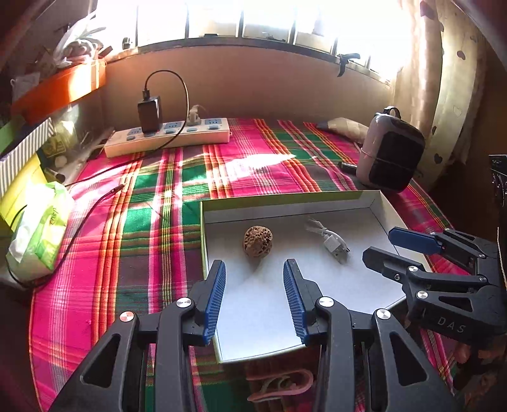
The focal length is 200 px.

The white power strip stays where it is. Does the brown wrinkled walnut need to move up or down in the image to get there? up
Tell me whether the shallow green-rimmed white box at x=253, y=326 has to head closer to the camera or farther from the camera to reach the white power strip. farther
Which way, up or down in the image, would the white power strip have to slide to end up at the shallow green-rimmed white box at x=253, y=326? down
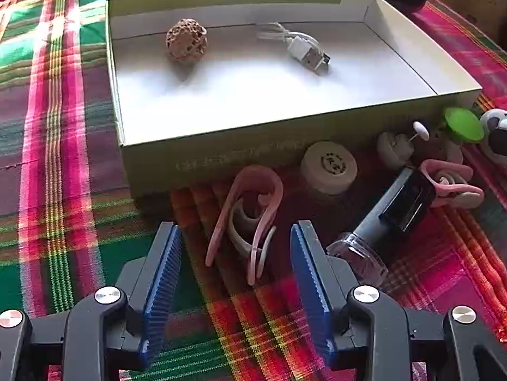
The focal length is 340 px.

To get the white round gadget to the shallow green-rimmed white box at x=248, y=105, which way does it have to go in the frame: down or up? up
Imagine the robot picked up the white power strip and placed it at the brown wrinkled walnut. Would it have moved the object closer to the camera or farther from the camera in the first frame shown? closer
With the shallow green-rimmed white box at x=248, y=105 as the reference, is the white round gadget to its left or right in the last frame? right
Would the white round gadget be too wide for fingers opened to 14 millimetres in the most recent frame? yep
